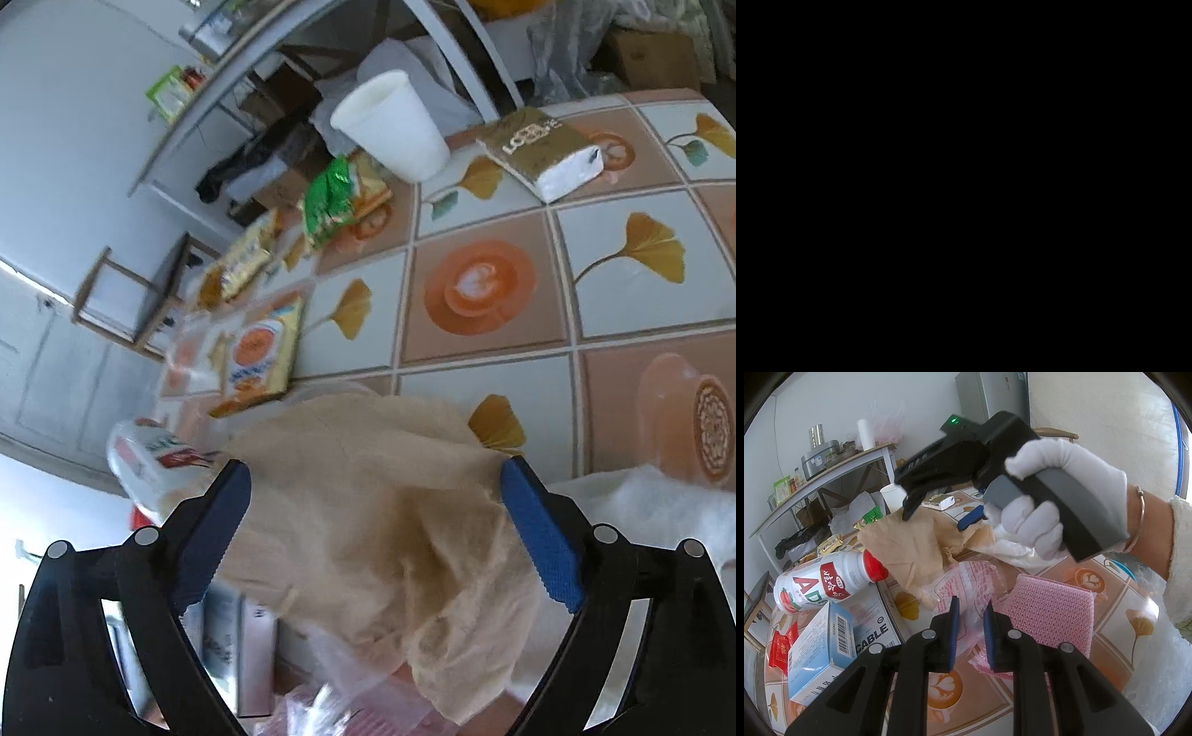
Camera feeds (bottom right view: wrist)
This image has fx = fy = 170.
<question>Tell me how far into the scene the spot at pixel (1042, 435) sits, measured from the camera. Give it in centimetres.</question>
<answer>Its depth is about 83.5 centimetres.</answer>
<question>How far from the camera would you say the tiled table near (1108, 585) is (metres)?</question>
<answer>That's 0.161 metres.</answer>
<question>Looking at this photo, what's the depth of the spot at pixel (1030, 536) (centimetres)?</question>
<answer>Estimated at 10.8 centimetres.</answer>
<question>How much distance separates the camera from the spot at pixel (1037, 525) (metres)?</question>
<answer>About 0.103 metres from the camera.</answer>
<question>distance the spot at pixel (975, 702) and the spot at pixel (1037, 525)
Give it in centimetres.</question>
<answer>13.9 centimetres or so.</answer>
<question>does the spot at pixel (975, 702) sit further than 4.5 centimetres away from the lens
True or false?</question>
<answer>true</answer>
